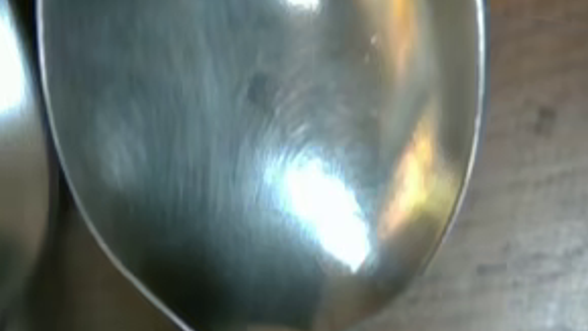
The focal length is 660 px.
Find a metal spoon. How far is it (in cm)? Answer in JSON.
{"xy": [258, 15], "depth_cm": 6.5}
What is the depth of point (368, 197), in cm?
7.2
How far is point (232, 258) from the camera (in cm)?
7.5
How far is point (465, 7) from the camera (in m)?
0.066
